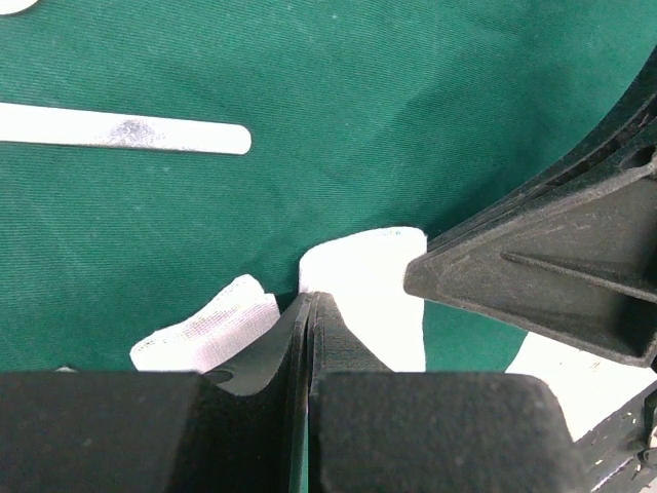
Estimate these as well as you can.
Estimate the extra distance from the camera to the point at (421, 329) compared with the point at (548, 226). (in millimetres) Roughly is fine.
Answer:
39 mm
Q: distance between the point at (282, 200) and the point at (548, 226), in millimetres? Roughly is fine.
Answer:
88 mm
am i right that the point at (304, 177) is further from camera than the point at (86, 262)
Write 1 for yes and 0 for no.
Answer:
1
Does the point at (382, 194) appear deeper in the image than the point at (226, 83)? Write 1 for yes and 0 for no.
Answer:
1
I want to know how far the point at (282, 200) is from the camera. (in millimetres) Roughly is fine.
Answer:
135 mm
